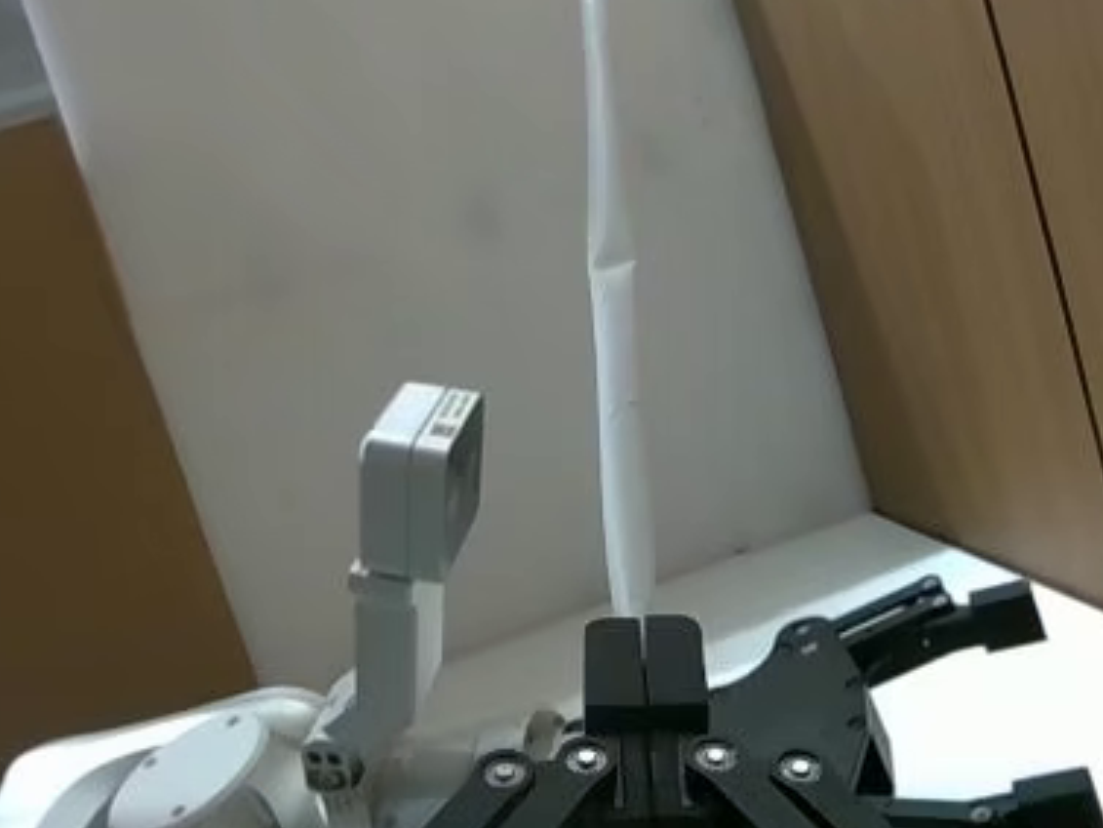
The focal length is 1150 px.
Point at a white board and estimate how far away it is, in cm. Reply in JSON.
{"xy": [305, 19], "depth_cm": 87.4}
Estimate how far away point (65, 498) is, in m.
0.86
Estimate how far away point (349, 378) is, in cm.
90.8
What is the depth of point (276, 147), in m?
0.88
